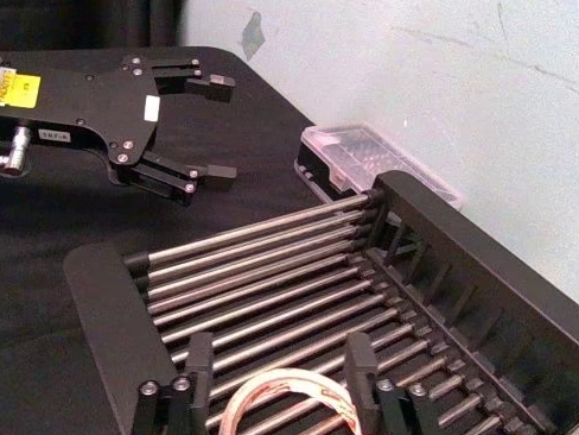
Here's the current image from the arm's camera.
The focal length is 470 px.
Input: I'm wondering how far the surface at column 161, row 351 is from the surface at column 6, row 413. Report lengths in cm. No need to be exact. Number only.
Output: 13
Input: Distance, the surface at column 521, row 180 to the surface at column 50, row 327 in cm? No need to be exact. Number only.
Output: 38
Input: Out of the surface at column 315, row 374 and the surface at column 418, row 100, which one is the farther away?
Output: surface at column 418, row 100
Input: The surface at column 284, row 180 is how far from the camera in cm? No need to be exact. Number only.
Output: 50
